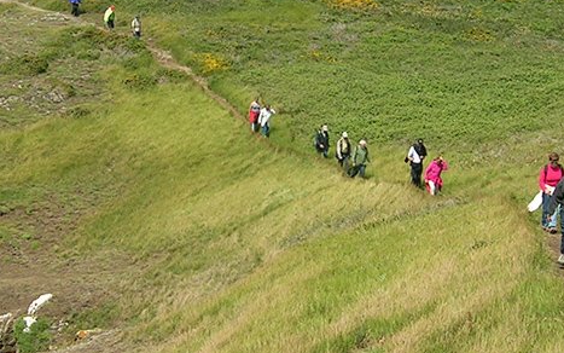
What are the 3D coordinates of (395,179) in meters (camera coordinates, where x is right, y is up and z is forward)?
(3.79, -0.10, 31.86)

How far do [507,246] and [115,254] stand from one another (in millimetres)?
17740

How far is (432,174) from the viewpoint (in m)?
28.8

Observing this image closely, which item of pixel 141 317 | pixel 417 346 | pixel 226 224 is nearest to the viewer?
pixel 417 346

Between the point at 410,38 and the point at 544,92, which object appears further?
the point at 410,38

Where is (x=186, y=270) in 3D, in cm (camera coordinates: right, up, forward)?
(-290, -284, 2902)

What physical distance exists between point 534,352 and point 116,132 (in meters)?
32.2

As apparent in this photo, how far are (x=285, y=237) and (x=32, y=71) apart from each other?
24943 mm

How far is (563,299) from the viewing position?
13513 mm

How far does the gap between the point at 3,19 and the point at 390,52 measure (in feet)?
75.4

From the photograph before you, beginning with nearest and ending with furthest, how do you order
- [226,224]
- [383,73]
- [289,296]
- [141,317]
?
[289,296] < [141,317] < [226,224] < [383,73]

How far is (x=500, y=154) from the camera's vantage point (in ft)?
110

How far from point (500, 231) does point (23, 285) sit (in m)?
16.1

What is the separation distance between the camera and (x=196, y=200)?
113 feet

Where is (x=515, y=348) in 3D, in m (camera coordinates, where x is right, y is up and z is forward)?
(2.88, -2.13, 11.75)

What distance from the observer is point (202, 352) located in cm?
1770

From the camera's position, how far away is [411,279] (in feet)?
56.1

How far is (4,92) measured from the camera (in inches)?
1817

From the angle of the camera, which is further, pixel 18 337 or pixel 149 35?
pixel 149 35

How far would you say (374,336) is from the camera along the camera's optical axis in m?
14.7

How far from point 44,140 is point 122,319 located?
16676mm

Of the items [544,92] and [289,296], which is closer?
[289,296]

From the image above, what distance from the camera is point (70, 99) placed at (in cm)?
4573
